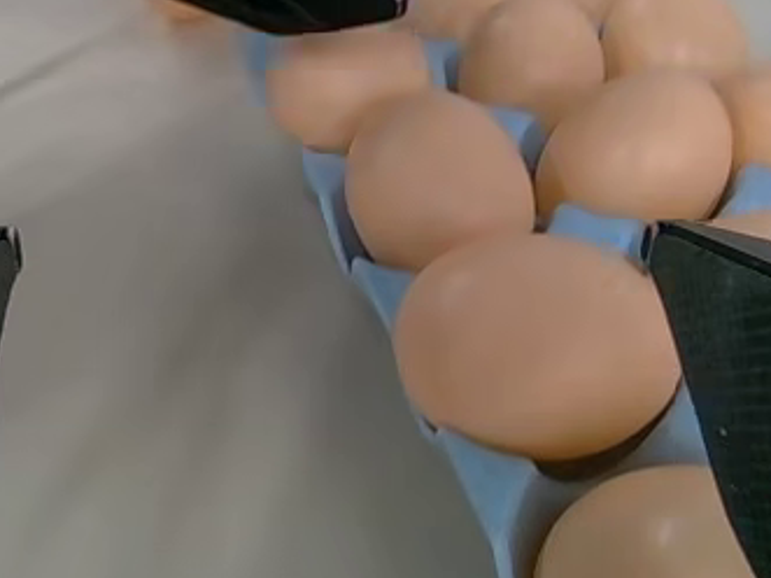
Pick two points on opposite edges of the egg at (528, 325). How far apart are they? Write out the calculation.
Physical size: about 3.9 cm
Edge pixels: (507, 239), (562, 459)
Size in the image = sqrt((562 - 507)^2 + (459 - 239)^2) = 227 px
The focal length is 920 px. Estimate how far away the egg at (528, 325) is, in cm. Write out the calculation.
Distance from the camera = focal length * physical size / size in the image = 920 * 3.9 / 227 = 15.8 cm
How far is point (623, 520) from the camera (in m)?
0.135
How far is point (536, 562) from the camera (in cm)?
14.5
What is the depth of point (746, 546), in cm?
8.3
